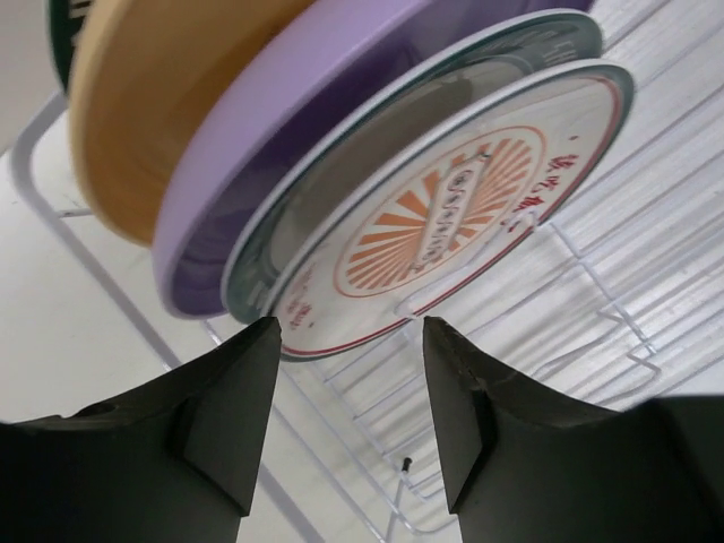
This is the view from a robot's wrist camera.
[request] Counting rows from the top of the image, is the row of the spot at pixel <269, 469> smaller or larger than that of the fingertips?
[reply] The row number is larger for the spot at pixel <269, 469>.
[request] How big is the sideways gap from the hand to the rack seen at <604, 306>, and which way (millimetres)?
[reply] Estimate: 159 millimetres to the right.
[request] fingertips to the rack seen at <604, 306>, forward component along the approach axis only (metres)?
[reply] That'd be 0.080 metres.
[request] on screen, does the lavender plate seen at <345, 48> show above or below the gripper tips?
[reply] The lavender plate seen at <345, 48> appears above the gripper tips in the 2D image.
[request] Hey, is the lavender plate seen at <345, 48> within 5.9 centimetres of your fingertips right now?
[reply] no
